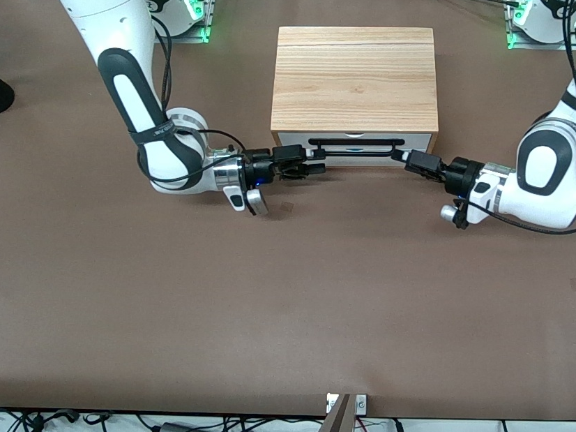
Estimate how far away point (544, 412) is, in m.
0.955
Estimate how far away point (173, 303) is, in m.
1.038
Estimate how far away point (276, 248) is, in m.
1.077
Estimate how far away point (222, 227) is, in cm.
109.5
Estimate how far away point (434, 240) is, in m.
1.082
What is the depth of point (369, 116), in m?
0.945
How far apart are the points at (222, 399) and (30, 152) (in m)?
0.798
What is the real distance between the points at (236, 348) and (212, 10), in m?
0.931
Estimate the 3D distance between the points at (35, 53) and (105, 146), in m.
0.376
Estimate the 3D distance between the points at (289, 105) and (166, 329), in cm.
56.7
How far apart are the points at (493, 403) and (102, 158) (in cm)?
109.4
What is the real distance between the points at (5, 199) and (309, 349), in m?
0.835
